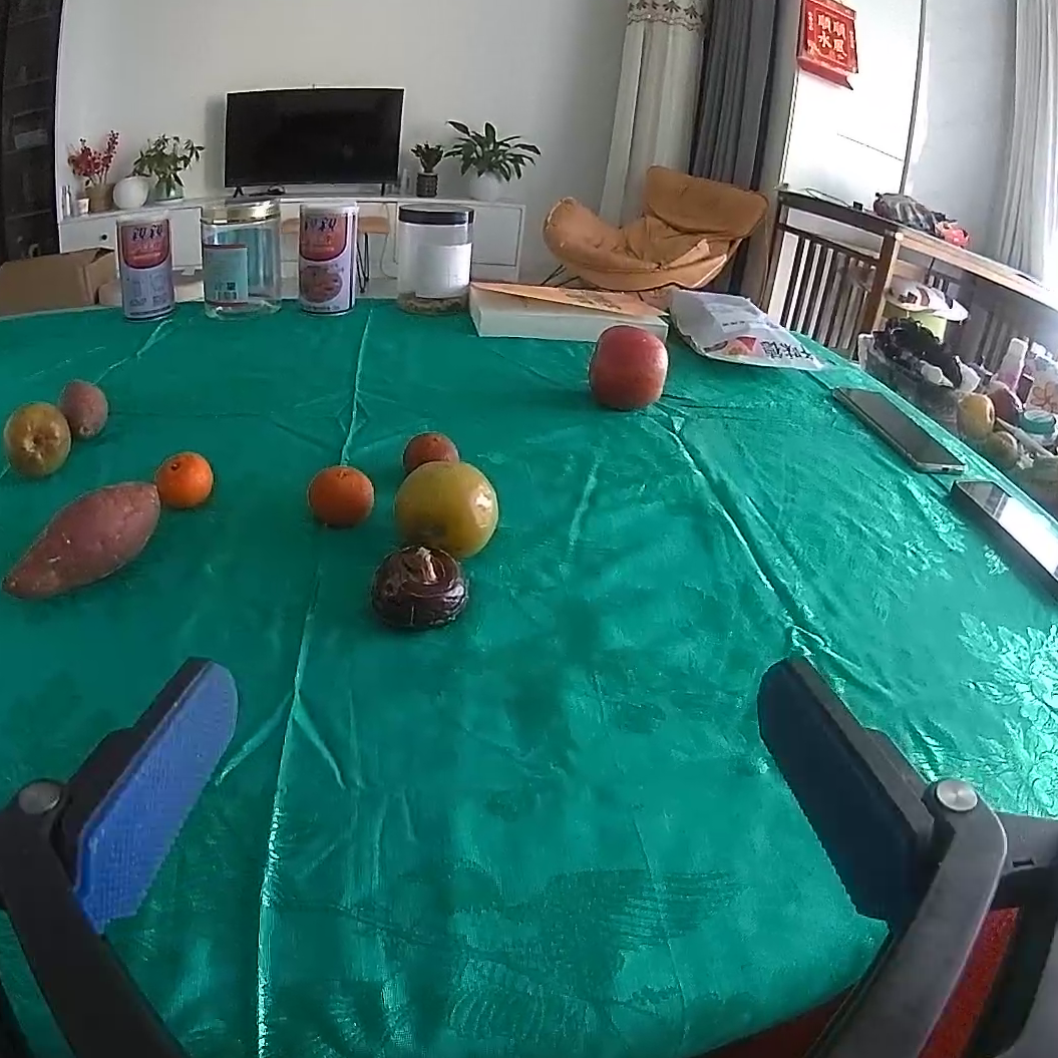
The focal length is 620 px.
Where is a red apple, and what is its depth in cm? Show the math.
Pixel: (632, 357)
Edges: (620, 409), (637, 327)
Apparent size = sqrt((637 - 620)^2 + (409 - 327)^2) = 84 px
Real size: about 6.3 cm
Depth = focal length * real size / apparent size = 620 * 6.3 / 84 = 46.5 cm
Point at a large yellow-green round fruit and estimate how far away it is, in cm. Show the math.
Pixel: (447, 506)
Edges: (397, 492), (497, 520)
Apparent size = sqrt((497 - 397)^2 + (520 - 492)^2) = 104 px
Real size: about 4.9 cm
Depth = focal length * real size / apparent size = 620 * 4.9 / 104 = 29.2 cm
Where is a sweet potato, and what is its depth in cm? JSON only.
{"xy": [96, 535], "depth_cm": 24.0}
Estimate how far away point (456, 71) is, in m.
2.45
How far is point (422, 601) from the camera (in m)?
0.25
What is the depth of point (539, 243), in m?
2.84
